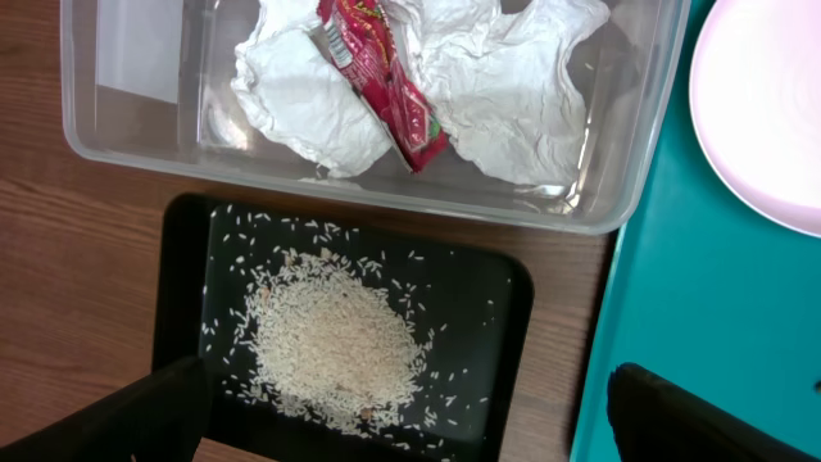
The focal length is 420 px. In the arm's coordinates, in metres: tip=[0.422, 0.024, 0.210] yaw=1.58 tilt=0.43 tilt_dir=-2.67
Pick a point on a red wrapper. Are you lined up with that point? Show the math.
Red wrapper: pixel (361, 39)
Spot straight below the gripper: (468, 257)
Offset right in the image ≈ -0.070 m
Offset up in the image ≈ 0.145 m
Image right, in the arm's axes = (cos(yaw), sin(yaw)) = (cos(1.58), sin(1.58)) = (-0.009, 1.000)
Image up, in the arm's axes = (-sin(yaw), cos(yaw)) = (-1.000, -0.009)
Move = offset right · image right + offset up · image up = -0.070 · (-0.009, 1.000) + 0.145 · (-1.000, -0.009) = (-0.144, -0.071) m
Target = tip + move = (0.422, 0.024) + (-0.144, -0.071) = (0.278, -0.047) m
Distance to move = √((-0.144)² + (-0.071)²) = 0.161 m
Lined up (within 0.02 m)? 0.161 ≥ 0.02, so no
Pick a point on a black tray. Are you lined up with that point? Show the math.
Black tray: pixel (471, 276)
Spot straight below the gripper: (468, 257)
Offset right in the image ≈ 0.002 m
Offset up in the image ≈ -0.014 m
Image right, in the arm's axes = (cos(yaw), sin(yaw)) = (cos(1.58), sin(1.58)) = (-0.009, 1.000)
Image up, in the arm's axes = (-sin(yaw), cos(yaw)) = (-1.000, -0.009)
Move = offset right · image right + offset up · image up = 0.002 · (-0.009, 1.000) + (-0.014) · (-1.000, -0.009) = (0.014, 0.002) m
Target = tip + move = (0.422, 0.024) + (0.014, 0.002) = (0.436, 0.026) m
Distance to move = √(0.014² + 0.002²) = 0.014 m
Lined up (within 0.02 m)? 0.014 < 0.02, so yes
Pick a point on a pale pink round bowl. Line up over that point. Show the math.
Pale pink round bowl: pixel (757, 58)
Spot straight below the gripper: (468, 257)
Offset right in the image ≈ 0.170 m
Offset up in the image ≈ 0.127 m
Image right, in the arm's axes = (cos(yaw), sin(yaw)) = (cos(1.58), sin(1.58)) = (-0.009, 1.000)
Image up, in the arm's axes = (-sin(yaw), cos(yaw)) = (-1.000, -0.009)
Move = offset right · image right + offset up · image up = 0.170 · (-0.009, 1.000) + 0.127 · (-1.000, -0.009) = (-0.129, 0.169) m
Target = tip + move = (0.422, 0.024) + (-0.129, 0.169) = (0.293, 0.193) m
Distance to move = √((-0.129)² + 0.169²) = 0.213 m
Lined up already (within 0.02 m)? 0.213 ≥ 0.02, so no
